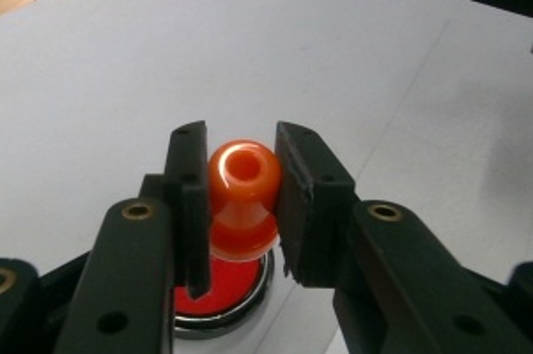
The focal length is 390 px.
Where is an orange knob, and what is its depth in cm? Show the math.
Location: (243, 165)
Edge pixels: (245, 140), (245, 261)
Size in pixels = 261 - 140 = 121 px
Physical size ≈ 3.3 cm
Depth = focal length × physical size / size in pixels = 390 × 3.3 / 121 = 10.6 cm
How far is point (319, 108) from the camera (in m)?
0.260
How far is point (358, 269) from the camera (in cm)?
7.3
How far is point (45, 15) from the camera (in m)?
0.305
